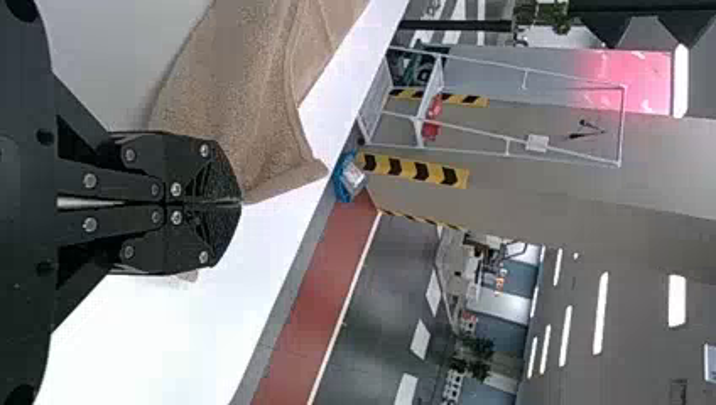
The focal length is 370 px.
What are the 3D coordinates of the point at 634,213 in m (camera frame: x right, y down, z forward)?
(1.496, 0.069, 2.010)

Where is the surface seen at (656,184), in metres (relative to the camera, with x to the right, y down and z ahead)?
(1.595, -0.088, 1.980)

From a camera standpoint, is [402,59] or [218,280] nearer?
[218,280]

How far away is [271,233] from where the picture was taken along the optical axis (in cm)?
51.4

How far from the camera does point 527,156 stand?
214.4 centimetres

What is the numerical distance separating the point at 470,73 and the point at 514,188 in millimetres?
1058

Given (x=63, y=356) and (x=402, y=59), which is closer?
(x=63, y=356)

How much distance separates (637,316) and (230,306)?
522.7 cm

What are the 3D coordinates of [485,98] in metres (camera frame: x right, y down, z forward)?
(0.852, -0.716, 2.556)

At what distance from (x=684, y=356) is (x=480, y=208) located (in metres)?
2.362

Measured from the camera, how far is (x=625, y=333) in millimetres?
4492

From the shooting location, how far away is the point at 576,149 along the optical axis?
2203mm

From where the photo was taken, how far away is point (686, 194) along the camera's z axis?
1917 mm

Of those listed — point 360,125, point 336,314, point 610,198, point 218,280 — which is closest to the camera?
point 218,280

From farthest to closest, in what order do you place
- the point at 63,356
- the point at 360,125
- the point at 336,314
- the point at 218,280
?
the point at 336,314, the point at 360,125, the point at 218,280, the point at 63,356

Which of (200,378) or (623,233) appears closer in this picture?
(200,378)

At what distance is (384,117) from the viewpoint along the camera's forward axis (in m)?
2.708

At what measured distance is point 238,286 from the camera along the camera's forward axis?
0.468 m

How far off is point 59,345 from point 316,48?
43.1cm

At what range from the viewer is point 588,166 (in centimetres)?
212.7

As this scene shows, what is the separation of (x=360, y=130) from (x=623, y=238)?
5.995 feet

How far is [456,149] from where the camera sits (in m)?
2.314

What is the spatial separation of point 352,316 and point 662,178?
245.7 centimetres
